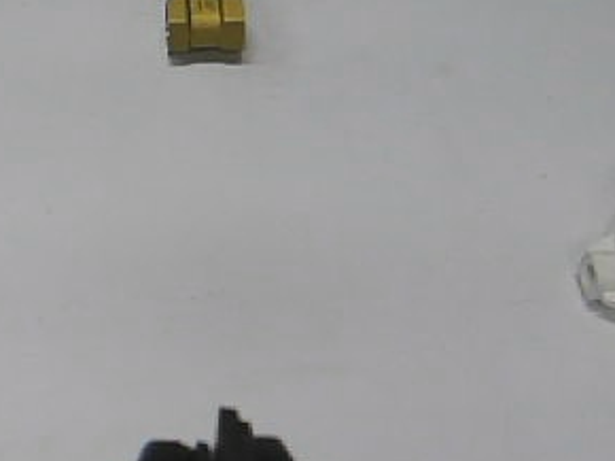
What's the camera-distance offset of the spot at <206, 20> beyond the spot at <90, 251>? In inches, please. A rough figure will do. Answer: around 2 inches
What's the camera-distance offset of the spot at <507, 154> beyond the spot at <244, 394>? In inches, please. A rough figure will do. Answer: around 3 inches
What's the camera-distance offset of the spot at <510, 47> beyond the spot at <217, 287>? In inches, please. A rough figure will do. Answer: around 4 inches
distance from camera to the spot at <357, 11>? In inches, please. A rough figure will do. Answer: around 19 inches
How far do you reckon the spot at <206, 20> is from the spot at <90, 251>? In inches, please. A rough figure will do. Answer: around 5 inches
